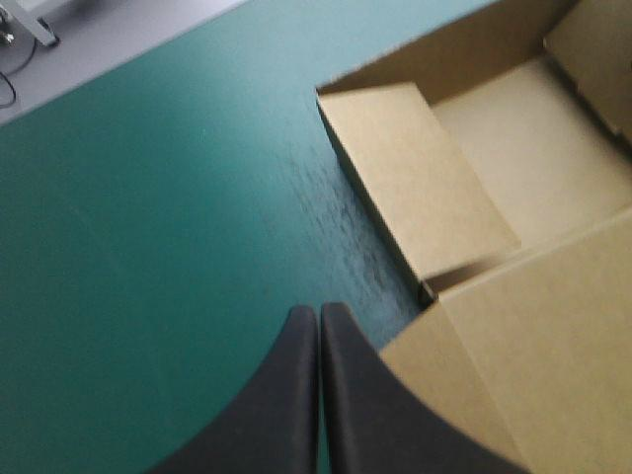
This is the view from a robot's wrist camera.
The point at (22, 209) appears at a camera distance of 54 cm.
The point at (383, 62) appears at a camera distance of 37 cm.
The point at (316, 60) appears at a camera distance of 53 cm.
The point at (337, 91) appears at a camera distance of 38 cm.
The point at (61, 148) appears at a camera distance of 56 cm.
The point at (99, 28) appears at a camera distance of 159 cm.
